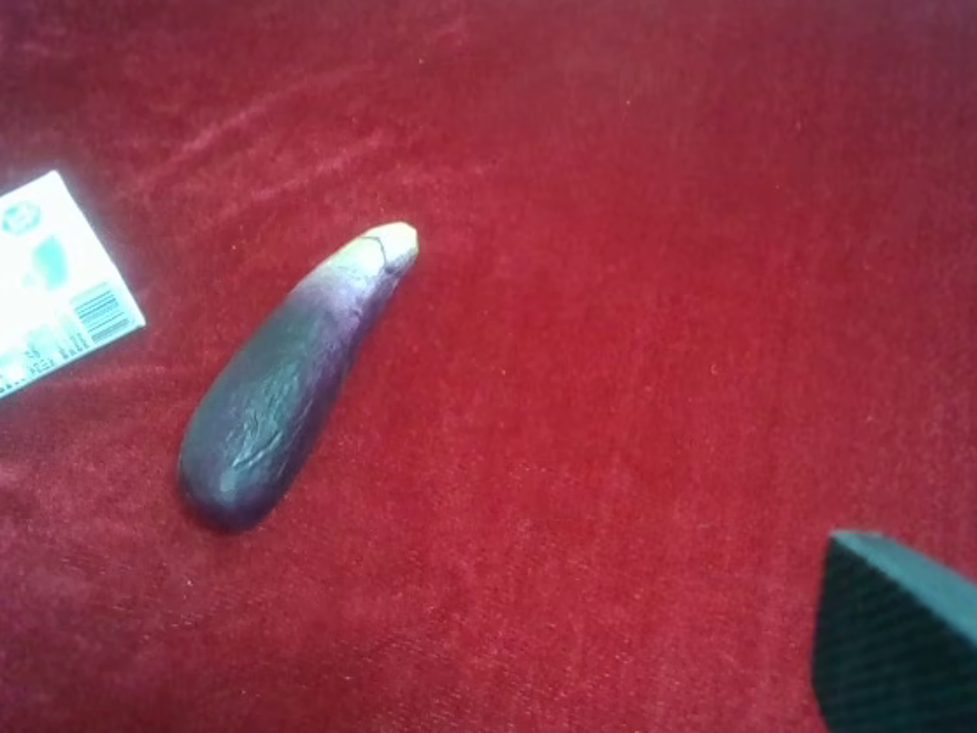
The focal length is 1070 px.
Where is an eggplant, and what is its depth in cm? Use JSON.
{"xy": [286, 381], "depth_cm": 39.6}
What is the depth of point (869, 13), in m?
0.559
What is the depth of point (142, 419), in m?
0.441
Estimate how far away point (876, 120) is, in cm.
51.4
